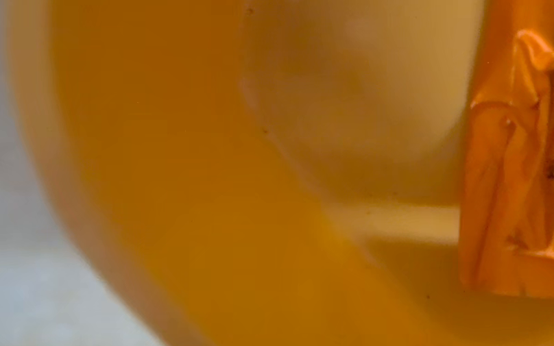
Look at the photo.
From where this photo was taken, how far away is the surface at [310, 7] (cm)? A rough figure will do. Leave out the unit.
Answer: 12
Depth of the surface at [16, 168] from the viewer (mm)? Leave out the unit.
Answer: 149
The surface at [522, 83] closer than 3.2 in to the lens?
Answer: nope
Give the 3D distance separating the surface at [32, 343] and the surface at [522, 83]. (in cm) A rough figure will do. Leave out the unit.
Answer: 15
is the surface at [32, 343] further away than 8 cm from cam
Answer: yep
